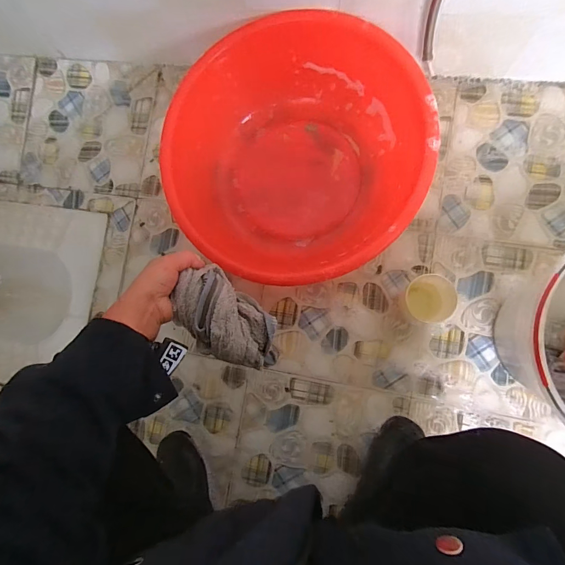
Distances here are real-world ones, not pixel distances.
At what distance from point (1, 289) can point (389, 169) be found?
3.328 ft

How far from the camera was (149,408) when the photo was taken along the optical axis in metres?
0.38

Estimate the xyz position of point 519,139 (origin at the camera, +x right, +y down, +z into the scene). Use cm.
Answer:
(42.6, -25.5, 65.0)

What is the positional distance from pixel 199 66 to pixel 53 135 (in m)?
0.44

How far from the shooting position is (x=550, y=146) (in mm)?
644

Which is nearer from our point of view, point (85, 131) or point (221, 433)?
point (221, 433)

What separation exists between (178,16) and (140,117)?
0.20 metres

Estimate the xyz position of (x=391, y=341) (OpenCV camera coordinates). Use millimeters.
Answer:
(198, 109, 637)

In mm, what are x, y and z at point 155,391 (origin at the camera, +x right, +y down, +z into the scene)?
(-144, 125, 383)

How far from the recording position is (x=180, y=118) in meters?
0.59

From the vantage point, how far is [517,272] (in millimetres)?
625

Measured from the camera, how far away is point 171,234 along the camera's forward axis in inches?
27.85

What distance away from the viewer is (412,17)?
22.17 inches

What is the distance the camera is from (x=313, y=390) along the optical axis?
649 millimetres

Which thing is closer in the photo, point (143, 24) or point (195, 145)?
point (195, 145)

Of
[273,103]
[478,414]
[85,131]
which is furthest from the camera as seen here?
[85,131]

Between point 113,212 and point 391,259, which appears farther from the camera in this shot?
point 113,212

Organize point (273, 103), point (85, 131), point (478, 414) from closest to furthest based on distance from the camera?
point (478, 414), point (273, 103), point (85, 131)

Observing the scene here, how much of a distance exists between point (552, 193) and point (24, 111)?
112.3 cm

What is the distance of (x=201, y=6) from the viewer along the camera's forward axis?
624 millimetres

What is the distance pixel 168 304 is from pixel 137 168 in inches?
17.87

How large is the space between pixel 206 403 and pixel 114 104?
0.68 m

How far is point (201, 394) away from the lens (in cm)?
66.1
